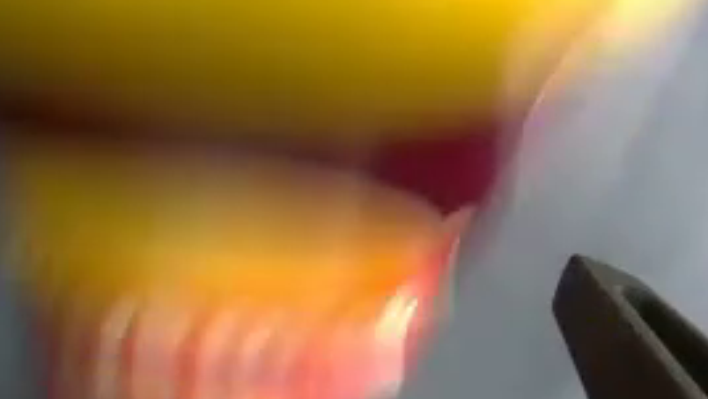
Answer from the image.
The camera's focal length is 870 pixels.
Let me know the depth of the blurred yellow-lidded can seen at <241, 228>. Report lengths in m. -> 0.077 m
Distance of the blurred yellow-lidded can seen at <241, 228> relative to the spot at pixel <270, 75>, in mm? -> 17 mm
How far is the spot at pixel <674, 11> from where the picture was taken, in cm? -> 38.1 cm
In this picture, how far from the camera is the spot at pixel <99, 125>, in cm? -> 6.8 cm
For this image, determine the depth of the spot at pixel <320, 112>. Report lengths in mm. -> 68 mm
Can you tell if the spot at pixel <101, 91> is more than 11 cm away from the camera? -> Nope
